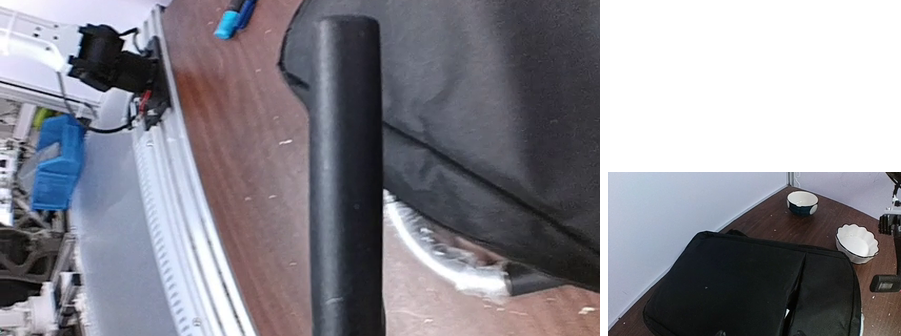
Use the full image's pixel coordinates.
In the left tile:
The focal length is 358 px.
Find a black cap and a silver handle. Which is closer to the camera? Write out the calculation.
Black cap: pixel (345, 187), depth ≈ 5.9 cm
Silver handle: pixel (442, 262), depth ≈ 22.5 cm
Depths: 5.9 < 22.5
Answer: black cap
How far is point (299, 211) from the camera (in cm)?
29.8
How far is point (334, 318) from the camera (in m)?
0.07
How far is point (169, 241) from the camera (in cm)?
41.0
